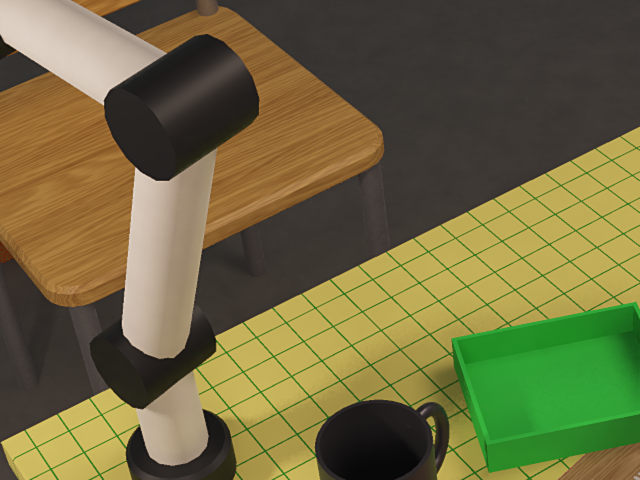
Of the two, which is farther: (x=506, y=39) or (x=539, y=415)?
(x=506, y=39)

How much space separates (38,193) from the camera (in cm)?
186.8

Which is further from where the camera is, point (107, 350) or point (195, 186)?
point (107, 350)

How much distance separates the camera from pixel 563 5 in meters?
2.890

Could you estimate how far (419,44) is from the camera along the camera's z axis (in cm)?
284.7

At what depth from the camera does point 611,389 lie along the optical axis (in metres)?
1.204

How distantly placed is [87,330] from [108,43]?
0.868 metres

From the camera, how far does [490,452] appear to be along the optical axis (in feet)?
3.759

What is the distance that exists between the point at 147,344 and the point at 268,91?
943mm

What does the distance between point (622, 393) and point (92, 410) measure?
16.02 inches

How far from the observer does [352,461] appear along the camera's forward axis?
1.112 m

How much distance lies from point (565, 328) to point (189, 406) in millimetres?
304

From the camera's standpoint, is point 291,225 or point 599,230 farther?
point 291,225

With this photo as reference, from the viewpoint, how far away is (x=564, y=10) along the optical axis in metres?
2.877

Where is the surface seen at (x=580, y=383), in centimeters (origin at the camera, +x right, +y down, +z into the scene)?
(19.6, 10.8, 121.2)

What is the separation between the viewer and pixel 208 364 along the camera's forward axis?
1.280 m

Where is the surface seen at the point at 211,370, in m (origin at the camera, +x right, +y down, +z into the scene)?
(-0.086, 0.103, 1.275)
